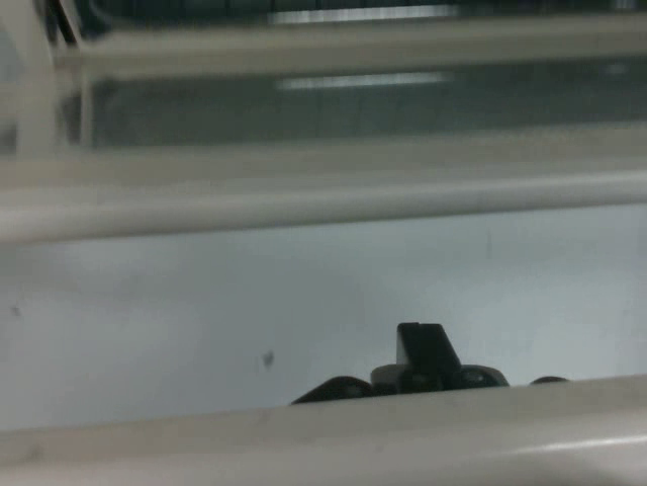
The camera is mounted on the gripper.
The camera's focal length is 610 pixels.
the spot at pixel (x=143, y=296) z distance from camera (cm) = 28.9
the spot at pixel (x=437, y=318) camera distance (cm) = 29.0
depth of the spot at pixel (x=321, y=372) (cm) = 28.7
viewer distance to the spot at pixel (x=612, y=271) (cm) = 29.9
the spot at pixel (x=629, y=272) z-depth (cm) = 30.0
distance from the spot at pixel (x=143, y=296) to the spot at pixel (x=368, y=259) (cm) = 10.8
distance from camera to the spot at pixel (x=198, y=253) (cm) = 29.1
